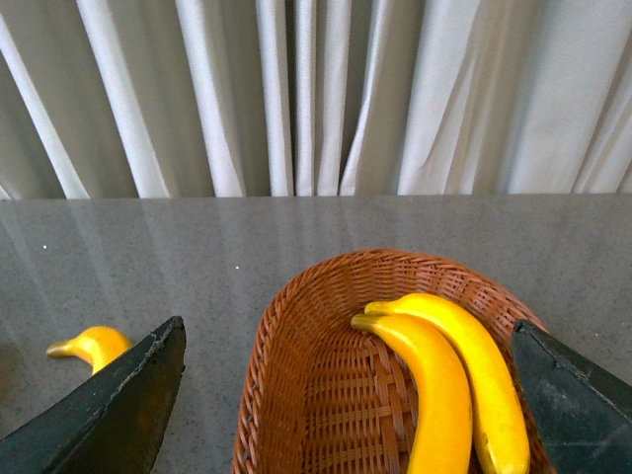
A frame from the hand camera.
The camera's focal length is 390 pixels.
Q: The wicker basket at (330, 395) - up or down from the gripper's centerline in the wrist image? Answer in JSON.
A: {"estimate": "down"}
Q: Depth to the wicker basket at (330, 395), please. (in cm) Answer in JSON.
A: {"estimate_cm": 33.5}
